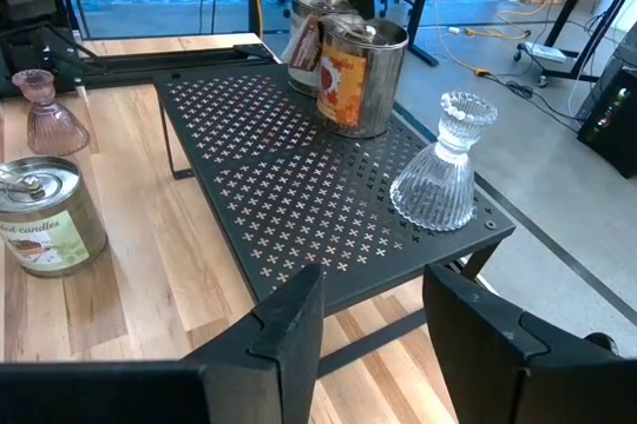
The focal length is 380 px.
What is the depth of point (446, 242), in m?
0.287
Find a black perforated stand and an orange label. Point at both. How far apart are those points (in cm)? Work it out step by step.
Black perforated stand: at (295, 180), depth ~ 30.9 cm
Orange label: at (342, 66), depth ~ 32.3 cm
Difference across the image ~ 10.5 cm
Depth difference = 32.3 - 30.9 = 1.4 cm
Distance = sqrt(difference across the image**2 + depth difference**2) = sqrt(10.5**2 + 1.4**2) = 10.6 cm
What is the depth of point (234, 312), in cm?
36.4
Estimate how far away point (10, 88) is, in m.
0.531
